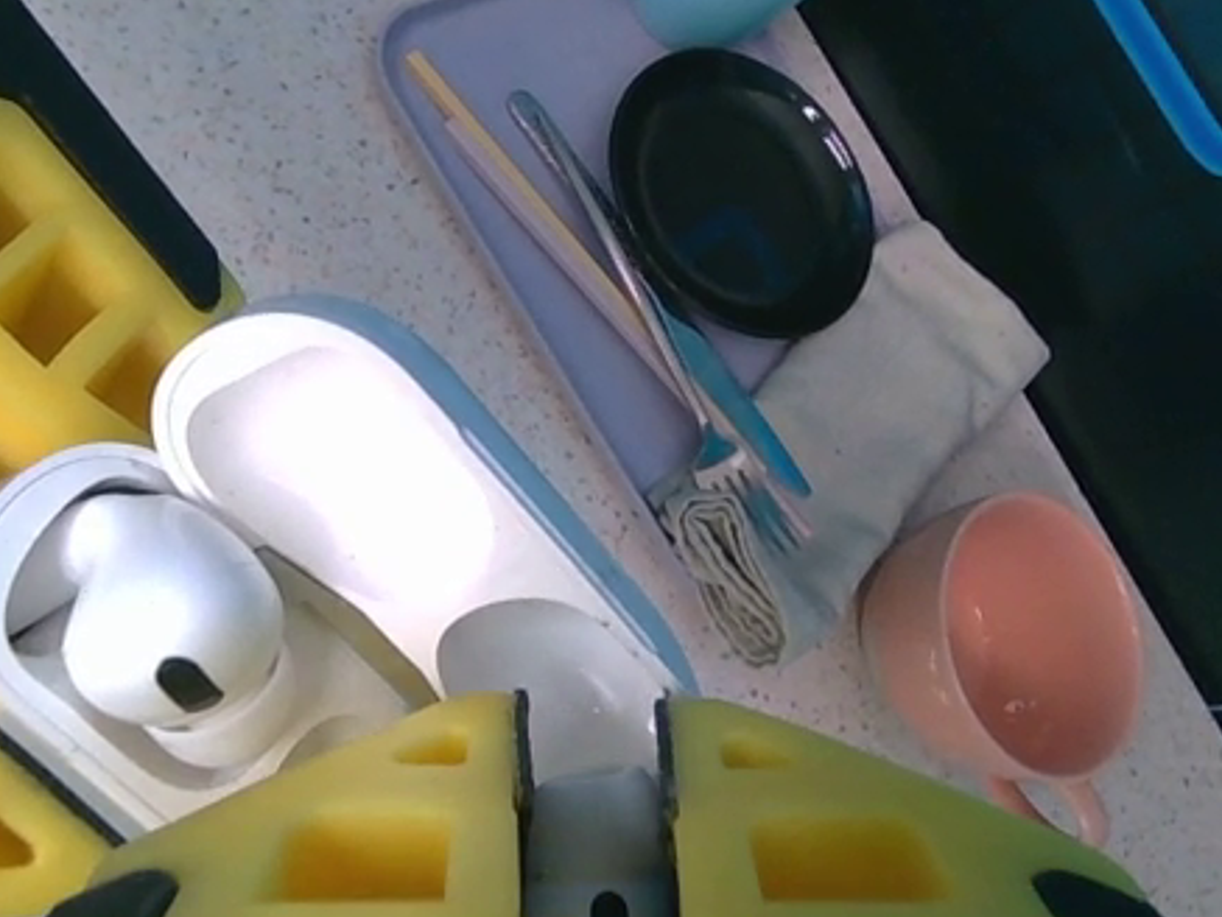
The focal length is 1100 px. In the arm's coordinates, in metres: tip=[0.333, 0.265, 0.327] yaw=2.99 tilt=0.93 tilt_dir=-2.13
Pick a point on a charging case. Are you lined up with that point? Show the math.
Charging case: pixel (440, 571)
Where the gripper would land if lowered vertically: (599, 750)
Offset right in the picture ≈ -0.016 m
Offset up in the picture ≈ 0.014 m
Picture right, in the arm's axes = (cos(yaw), sin(yaw)) = (cos(2.99), sin(2.99)) = (-0.989, 0.151)
Picture up, in the arm's axes = (-sin(yaw), cos(yaw)) = (-0.151, -0.989)
Move = offset right × picture right + offset up × picture up = -0.016 × (-0.989, 0.151) + 0.014 × (-0.151, -0.989) = (0.014, -0.016) m
New position = tip + move = (0.333, 0.265) + (0.014, -0.016) = (0.347, 0.249) m
Distance to move = √(0.014² + (-0.016)²) = 0.021 m
Lined up (within 0.02 m)? 0.021 ≥ 0.02, so no
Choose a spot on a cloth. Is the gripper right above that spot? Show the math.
Cloth: pixel (879, 395)
Where the gripper would land if lowered vertically: (599, 750)
Offset right in the picture ≈ 0.301 m
Offset up in the picture ≈ 0.161 m
Picture right, in the arm's axes = (cos(yaw), sin(yaw)) = (cos(2.99), sin(2.99)) = (-0.989, 0.151)
Picture up, in the arm's axes = (-sin(yaw), cos(yaw)) = (-0.151, -0.989)
Move = offset right × picture right + offset up × picture up = 0.301 × (-0.989, 0.151) + 0.161 × (-0.151, -0.989) = (-0.322, -0.114) m
New position = tip + move = (0.333, 0.265) + (-0.322, -0.114) = (0.011, 0.151) m
Distance to move = √((-0.322)² + (-0.114)²) = 0.342 m
Lined up (within 0.02 m)? 0.342 ≥ 0.02, so no
